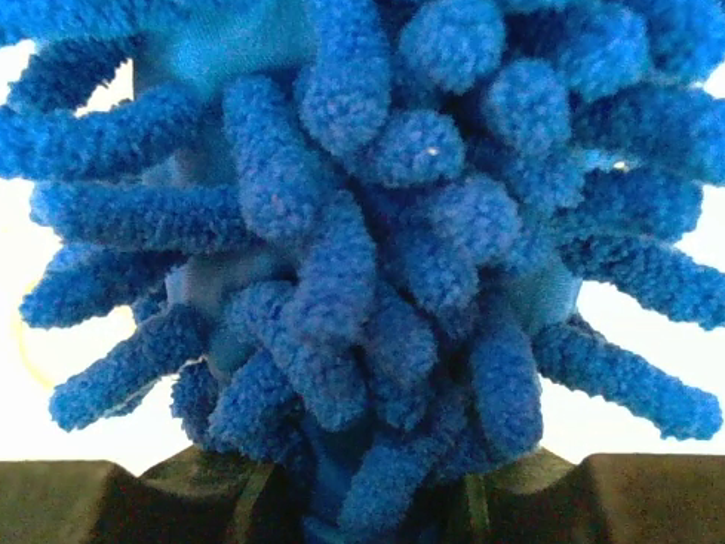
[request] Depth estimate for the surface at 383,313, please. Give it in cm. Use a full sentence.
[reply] The distance between the lens and the surface at 383,313 is 6.8 centimeters.
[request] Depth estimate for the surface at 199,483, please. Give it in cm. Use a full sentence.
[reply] The distance between the lens and the surface at 199,483 is 7.1 centimeters.
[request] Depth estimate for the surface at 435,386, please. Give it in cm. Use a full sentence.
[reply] The distance between the lens and the surface at 435,386 is 7.5 centimeters.
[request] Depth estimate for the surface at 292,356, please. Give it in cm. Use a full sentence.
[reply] The distance between the lens and the surface at 292,356 is 7.0 centimeters.
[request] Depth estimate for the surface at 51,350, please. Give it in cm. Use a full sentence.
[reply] The distance between the lens and the surface at 51,350 is 41.1 centimeters.
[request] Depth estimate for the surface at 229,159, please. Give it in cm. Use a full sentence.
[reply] The distance between the lens and the surface at 229,159 is 7.1 centimeters.
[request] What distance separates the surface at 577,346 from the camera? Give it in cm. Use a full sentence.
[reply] The depth of the surface at 577,346 is 8.2 centimeters.
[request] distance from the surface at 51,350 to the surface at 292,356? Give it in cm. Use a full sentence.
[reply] Going straight from the surface at 51,350 to the surface at 292,356 covers 40.4 centimeters.
